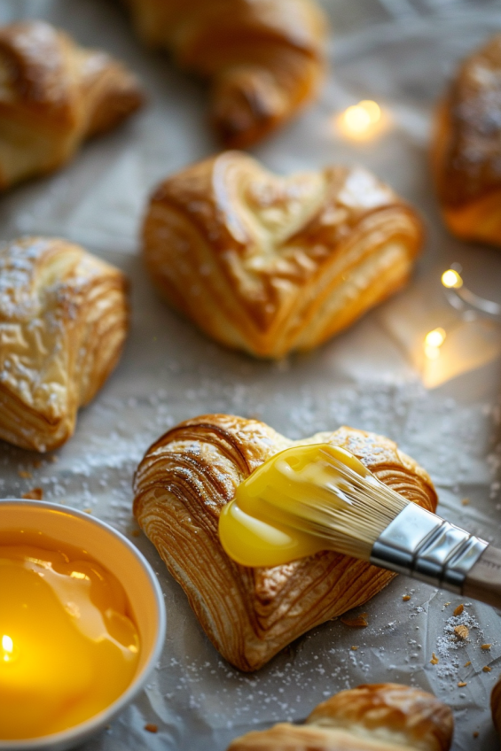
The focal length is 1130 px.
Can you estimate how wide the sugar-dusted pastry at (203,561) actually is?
7.8 centimetres.

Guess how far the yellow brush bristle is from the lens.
32.3 centimetres.

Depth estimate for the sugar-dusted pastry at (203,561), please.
33.2 centimetres.

